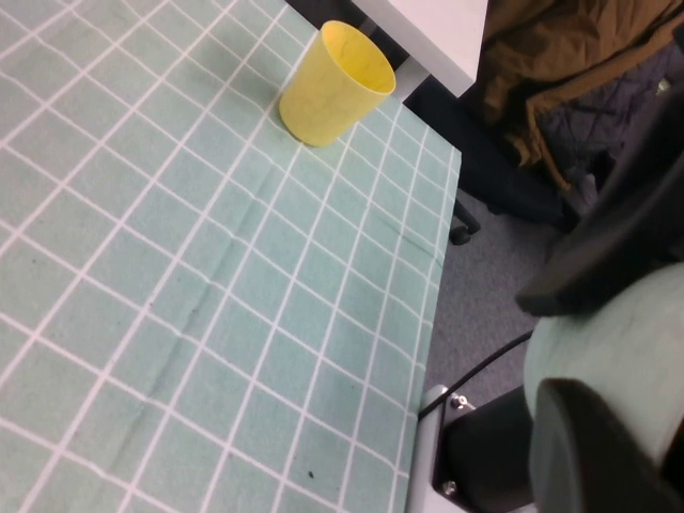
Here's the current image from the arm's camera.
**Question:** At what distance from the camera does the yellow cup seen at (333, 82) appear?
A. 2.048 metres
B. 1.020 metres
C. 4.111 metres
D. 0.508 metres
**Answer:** D. 0.508 metres

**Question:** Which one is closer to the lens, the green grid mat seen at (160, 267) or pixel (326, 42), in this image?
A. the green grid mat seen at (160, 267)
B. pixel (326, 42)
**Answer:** A. the green grid mat seen at (160, 267)

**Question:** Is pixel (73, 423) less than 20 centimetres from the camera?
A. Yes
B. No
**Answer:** B. No

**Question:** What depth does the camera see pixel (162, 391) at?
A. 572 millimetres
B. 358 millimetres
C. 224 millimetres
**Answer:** B. 358 millimetres

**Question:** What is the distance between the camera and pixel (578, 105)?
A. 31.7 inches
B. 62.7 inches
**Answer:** B. 62.7 inches

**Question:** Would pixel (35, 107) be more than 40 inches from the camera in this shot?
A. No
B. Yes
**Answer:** A. No

